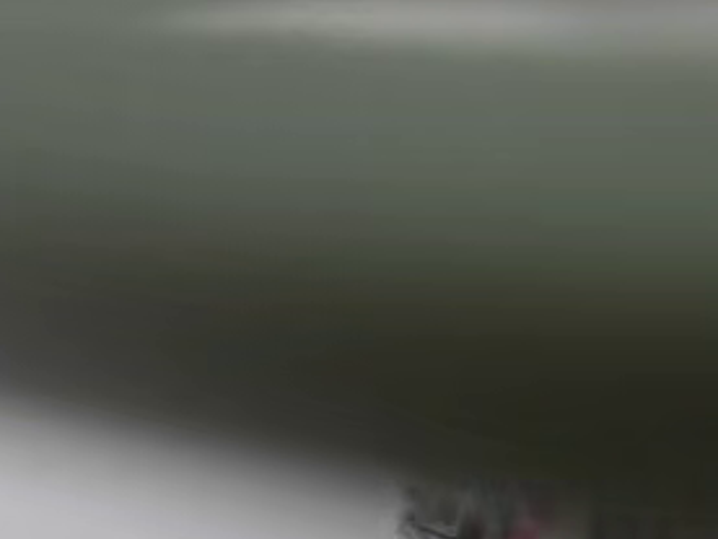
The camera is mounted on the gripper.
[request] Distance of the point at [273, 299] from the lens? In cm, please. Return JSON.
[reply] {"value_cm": 11.9}
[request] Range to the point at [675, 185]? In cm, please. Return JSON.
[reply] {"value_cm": 11.0}
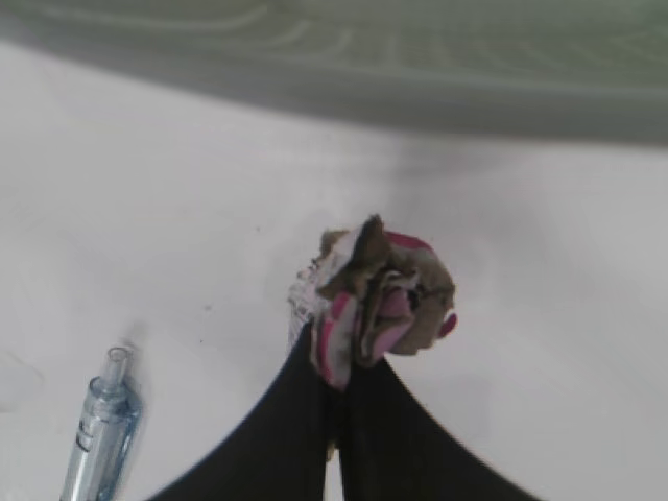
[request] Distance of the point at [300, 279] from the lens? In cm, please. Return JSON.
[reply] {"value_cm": 14.3}
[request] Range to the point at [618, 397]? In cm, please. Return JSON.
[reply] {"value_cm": 14.5}
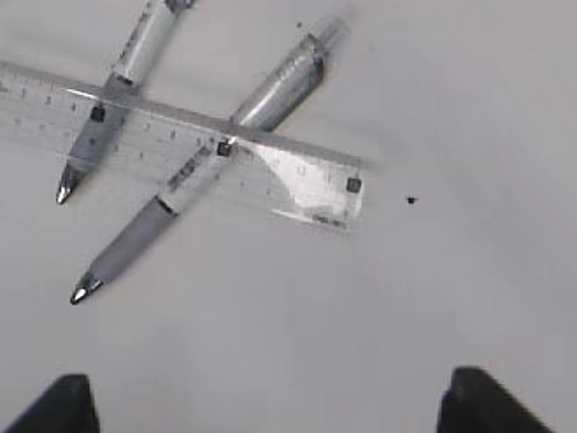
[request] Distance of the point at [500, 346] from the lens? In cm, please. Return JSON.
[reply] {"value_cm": 32.4}
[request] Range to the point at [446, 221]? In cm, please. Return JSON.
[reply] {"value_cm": 32.3}
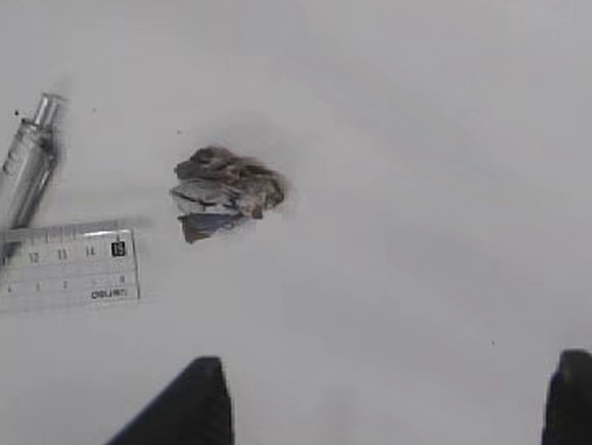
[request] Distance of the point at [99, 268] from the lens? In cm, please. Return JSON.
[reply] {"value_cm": 29.9}
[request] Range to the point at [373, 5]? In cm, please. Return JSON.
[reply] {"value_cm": 28.4}
